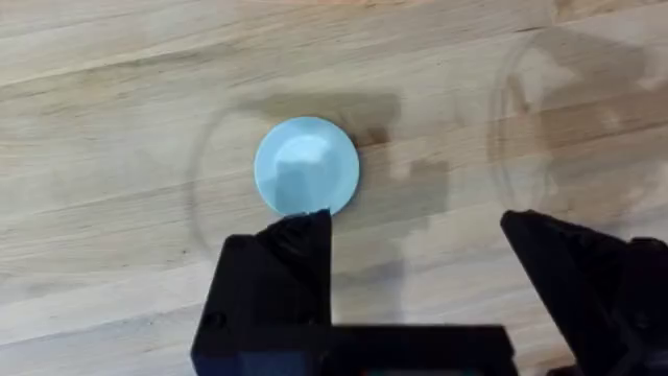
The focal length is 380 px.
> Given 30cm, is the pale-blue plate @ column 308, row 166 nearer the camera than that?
no
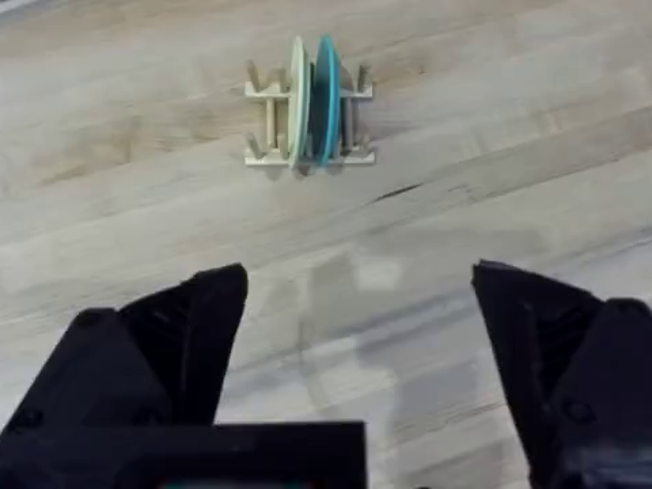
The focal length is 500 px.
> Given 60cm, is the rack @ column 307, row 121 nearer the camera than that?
yes
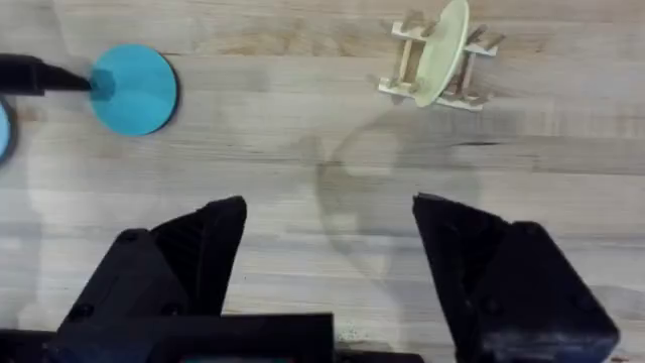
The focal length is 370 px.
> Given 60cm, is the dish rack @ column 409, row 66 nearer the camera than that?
yes
